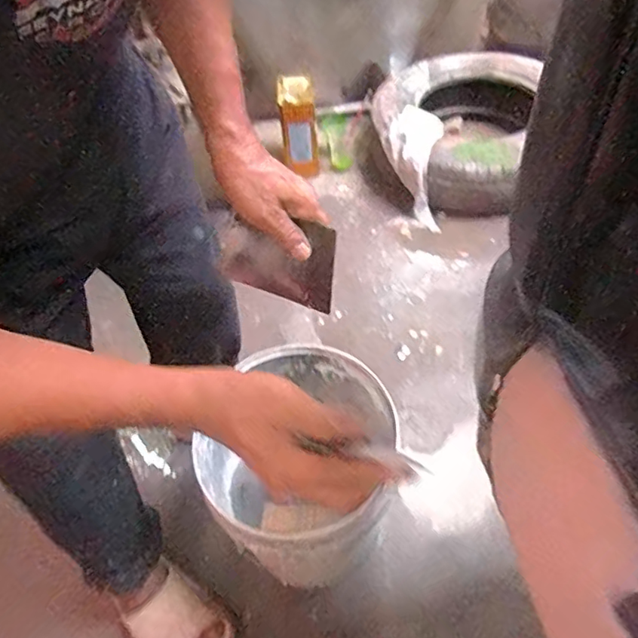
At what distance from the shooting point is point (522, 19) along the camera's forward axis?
67.58 inches

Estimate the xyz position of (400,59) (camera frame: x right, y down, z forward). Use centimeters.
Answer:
(25.0, -80.0, 165.8)

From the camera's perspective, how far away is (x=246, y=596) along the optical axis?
0.93 meters

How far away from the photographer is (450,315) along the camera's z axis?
128.0cm

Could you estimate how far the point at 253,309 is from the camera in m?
1.32

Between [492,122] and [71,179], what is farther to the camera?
[492,122]

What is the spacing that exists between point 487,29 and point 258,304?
4.097 feet

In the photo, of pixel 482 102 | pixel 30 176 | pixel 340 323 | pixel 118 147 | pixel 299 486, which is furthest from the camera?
pixel 482 102

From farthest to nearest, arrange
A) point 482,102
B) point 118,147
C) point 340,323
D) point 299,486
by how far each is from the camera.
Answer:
1. point 482,102
2. point 340,323
3. point 118,147
4. point 299,486

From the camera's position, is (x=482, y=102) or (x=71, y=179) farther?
(x=482, y=102)

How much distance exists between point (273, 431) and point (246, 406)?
0.03 meters

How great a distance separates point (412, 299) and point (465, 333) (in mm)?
157

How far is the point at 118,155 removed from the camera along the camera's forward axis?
573mm

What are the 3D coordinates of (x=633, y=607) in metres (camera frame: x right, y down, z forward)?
(0.151, 0.139, 0.273)

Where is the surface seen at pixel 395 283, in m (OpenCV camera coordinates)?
(0.190, -0.088, 1.357)

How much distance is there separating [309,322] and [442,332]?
0.31 m

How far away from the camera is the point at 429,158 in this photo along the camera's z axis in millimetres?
1385

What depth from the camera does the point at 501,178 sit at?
4.354ft

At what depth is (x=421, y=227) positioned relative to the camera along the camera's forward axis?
146.4 cm

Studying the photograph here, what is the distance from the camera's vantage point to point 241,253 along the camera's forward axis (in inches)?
21.50

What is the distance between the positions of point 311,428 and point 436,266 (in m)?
1.09

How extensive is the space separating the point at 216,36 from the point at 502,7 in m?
1.65

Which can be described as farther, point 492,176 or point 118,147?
point 492,176
